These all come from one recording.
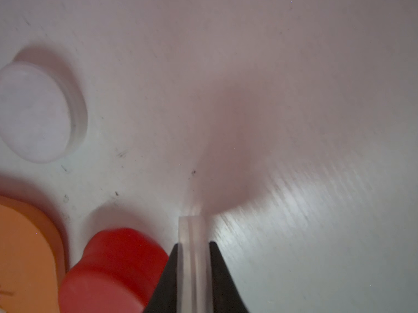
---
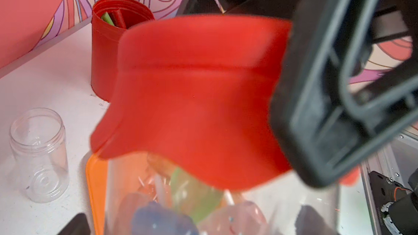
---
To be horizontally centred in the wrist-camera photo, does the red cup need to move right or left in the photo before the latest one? right
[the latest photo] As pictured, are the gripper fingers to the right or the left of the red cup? right
